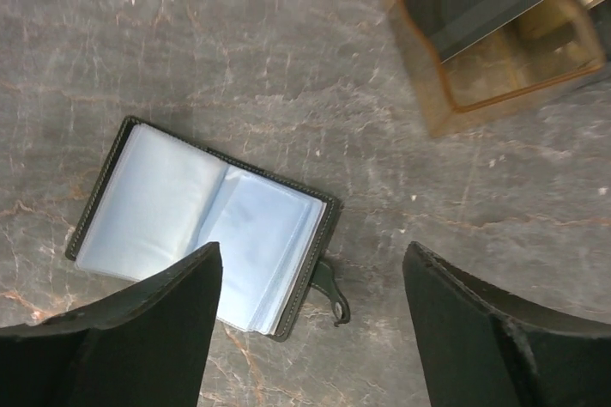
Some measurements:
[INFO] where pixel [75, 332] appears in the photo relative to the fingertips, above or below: below
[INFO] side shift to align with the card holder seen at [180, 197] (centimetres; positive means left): 8.8
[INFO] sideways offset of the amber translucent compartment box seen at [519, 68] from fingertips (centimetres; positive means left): -14.1
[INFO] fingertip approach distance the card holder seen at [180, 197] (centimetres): 7.8
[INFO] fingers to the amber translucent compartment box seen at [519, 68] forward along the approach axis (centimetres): 15.3
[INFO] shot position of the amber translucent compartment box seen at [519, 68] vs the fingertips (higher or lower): higher
